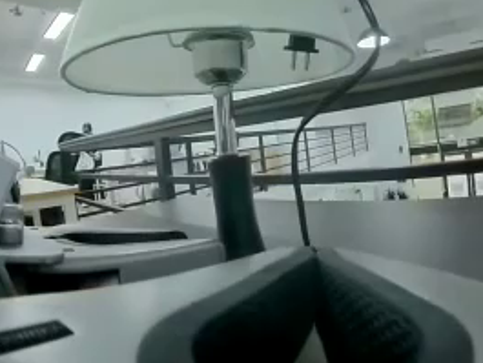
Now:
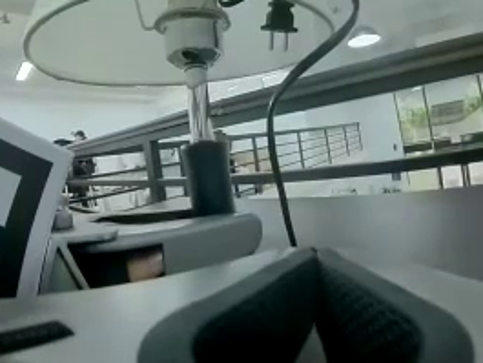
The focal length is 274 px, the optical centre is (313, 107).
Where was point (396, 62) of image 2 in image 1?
[406, 72]
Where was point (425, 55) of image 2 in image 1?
[436, 66]
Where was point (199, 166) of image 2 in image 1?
[225, 180]
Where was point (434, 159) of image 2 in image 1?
[441, 168]
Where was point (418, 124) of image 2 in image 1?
[425, 127]
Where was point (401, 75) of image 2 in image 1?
[411, 85]
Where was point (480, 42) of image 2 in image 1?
out of view
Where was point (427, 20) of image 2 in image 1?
[437, 23]
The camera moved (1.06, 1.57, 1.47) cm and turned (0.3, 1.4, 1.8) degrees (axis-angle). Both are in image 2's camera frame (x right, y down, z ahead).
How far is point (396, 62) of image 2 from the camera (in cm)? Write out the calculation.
Same point in image 1: (406, 72)
Lens distortion: small
With the camera's turn undone = (406, 72) rotated by (-0.3, -1.4, -1.8) degrees = (397, 71)
Parallax in y = 71 − 62 = 9 px, too small to triangulate
Depth by eye ≈ 54.2 cm
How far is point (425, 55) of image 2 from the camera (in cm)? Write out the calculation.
Same point in image 1: (436, 66)
Lens distortion: too large to triangulate
Depth by eye ≈ 51.8 cm
